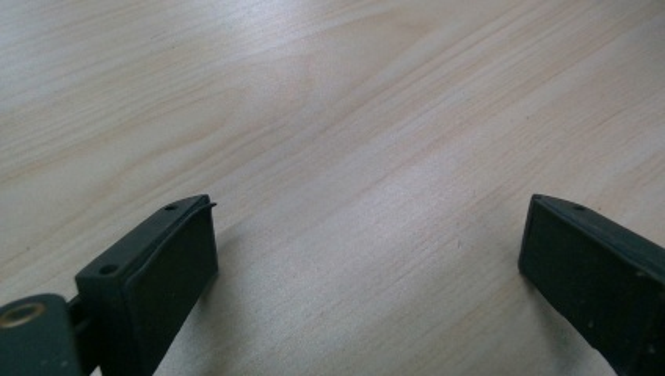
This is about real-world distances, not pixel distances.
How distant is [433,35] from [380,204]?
3.36 inches

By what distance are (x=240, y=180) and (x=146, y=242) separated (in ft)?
0.170

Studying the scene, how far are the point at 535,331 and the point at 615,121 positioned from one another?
87mm

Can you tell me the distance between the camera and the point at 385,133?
0.123 m

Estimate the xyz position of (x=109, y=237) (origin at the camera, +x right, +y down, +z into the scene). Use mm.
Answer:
(-70, 15, 106)

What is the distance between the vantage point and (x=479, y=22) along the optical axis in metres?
0.151

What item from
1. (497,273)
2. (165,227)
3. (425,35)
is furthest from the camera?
(425,35)

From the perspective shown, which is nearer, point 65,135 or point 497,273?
point 497,273

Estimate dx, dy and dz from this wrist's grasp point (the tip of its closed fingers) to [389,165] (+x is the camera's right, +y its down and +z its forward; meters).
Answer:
(0.010, -0.015, 0.004)

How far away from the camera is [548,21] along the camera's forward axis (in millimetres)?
151

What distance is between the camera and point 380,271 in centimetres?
10.1

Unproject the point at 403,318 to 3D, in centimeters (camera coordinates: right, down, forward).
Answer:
(2.0, 3.6, 9.5)

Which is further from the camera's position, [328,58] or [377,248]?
[328,58]

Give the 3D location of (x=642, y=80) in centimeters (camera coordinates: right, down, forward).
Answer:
(12.3, -4.3, 13.4)

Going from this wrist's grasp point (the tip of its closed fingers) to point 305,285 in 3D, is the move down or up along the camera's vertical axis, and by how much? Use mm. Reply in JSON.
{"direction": "down", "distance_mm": 21}

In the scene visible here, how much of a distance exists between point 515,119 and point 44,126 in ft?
0.574

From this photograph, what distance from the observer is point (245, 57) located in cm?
14.1

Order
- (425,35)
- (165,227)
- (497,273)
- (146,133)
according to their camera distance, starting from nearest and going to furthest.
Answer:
(165,227) < (497,273) < (146,133) < (425,35)

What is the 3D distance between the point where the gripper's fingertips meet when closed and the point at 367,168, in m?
0.015

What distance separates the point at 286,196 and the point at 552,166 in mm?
91

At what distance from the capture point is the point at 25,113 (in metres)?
0.129

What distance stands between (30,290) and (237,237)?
0.062 m

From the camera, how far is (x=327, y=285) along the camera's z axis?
0.099m

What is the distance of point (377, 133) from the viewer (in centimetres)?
12.3

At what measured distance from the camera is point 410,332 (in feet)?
0.305

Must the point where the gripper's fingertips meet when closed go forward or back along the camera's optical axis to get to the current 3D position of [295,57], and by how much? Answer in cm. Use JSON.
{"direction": "forward", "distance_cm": 2.7}

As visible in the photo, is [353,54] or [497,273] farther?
[353,54]
